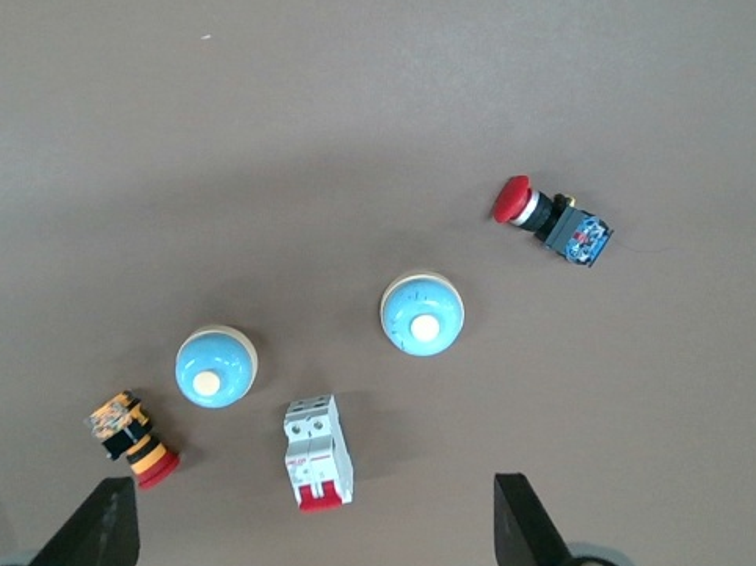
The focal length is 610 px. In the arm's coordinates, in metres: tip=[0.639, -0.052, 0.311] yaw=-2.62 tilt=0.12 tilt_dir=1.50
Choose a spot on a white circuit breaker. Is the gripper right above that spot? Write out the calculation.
White circuit breaker: pixel (317, 463)
Where the gripper would land: (362, 256)
Error right in the image ≈ -0.031 m
Error up in the image ≈ -0.140 m
Image right, in the arm's axes = (cos(yaw), sin(yaw)) = (cos(-2.62), sin(-2.62)) = (-0.867, -0.498)
Image up, in the arm's axes = (-sin(yaw), cos(yaw)) = (0.498, -0.867)
Move = error right · image right + error up · image up = -0.031 · (-0.867, -0.498) + (-0.140) · (0.498, -0.867) = (-0.043, 0.137) m
New position = tip + move = (0.639, -0.052) + (-0.043, 0.137) = (0.596, 0.085) m
Distance to move = √((-0.043)² + 0.137²) = 0.144 m
Lined up (within 0.02 m)? 0.144 ≥ 0.02, so no
